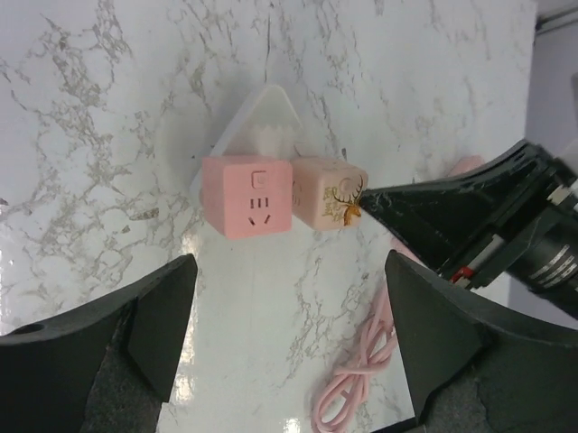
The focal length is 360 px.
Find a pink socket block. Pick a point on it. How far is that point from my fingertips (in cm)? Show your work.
Where the fingertips would meet: at (290, 261), depth ≈ 14.9 cm
Pink socket block: at (246, 196), depth ≈ 27.3 cm
Forward = object depth - fingertip depth = 27.3 - 14.9 = 12.4 cm
Right of the fingertips ≈ -3.5 cm
Down from the fingertips ≈ -3.5 cm
Straight-line distance = √(forward² + right² + down²) = √(12.4² + (-3.5)² + (-3.5)²) = 13.4 cm
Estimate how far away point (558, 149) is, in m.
0.65
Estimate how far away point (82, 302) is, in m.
0.31
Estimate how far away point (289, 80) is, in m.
0.39
